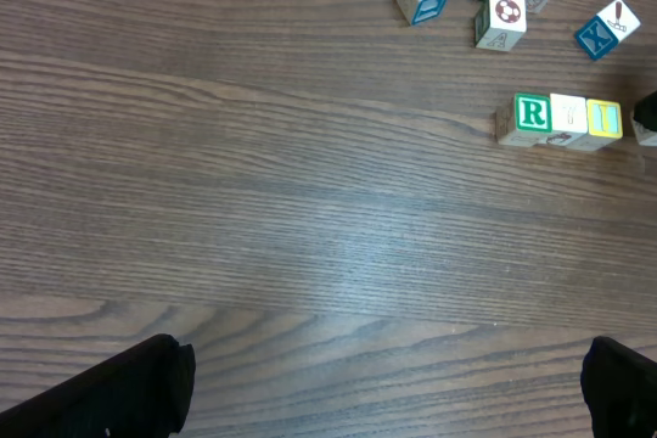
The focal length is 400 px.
- Euclidean distance to the white cube at (500, 18) from fingertips (inches): 11.8
